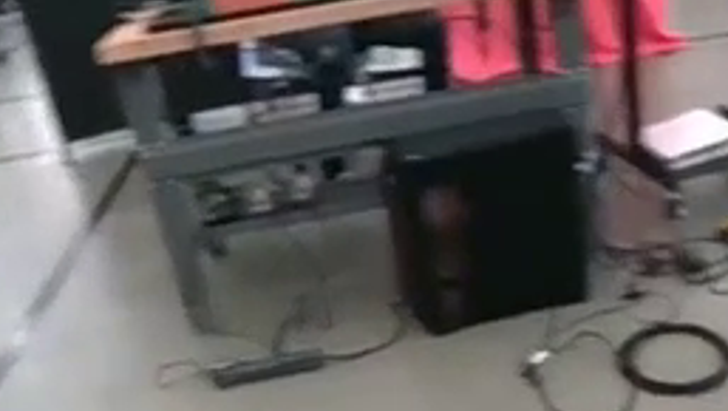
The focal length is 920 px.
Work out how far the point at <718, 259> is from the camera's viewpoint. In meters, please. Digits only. 2.522
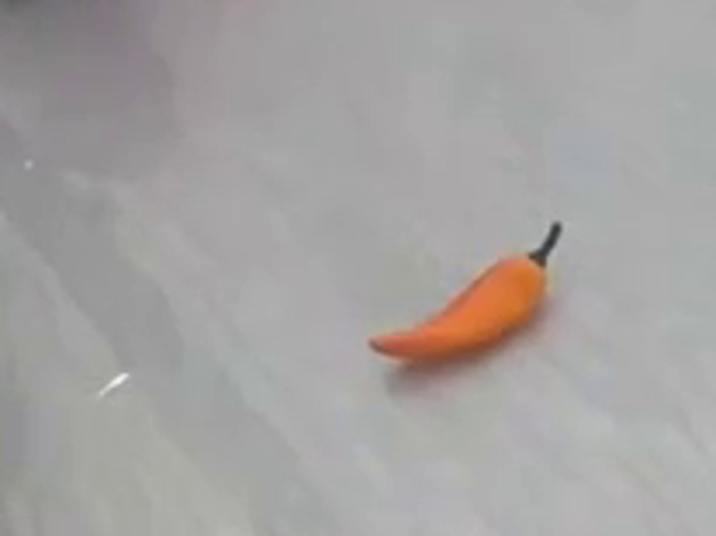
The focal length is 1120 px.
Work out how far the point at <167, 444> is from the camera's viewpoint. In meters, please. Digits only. 0.311
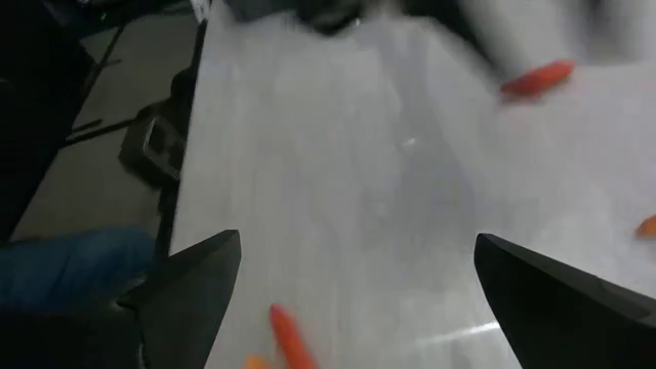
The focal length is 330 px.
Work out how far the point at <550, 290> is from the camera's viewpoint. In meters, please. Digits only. 0.075
